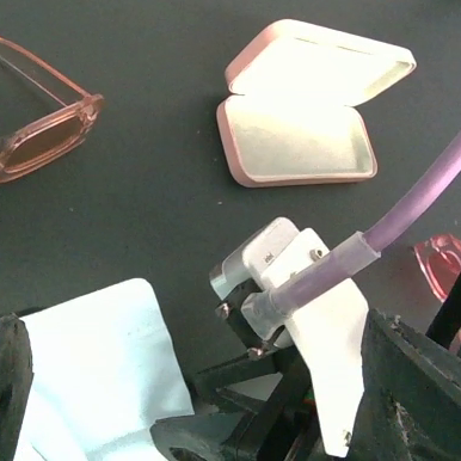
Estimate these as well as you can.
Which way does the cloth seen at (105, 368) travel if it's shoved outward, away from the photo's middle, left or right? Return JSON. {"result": "left"}
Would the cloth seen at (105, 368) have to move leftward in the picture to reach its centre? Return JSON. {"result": "no"}
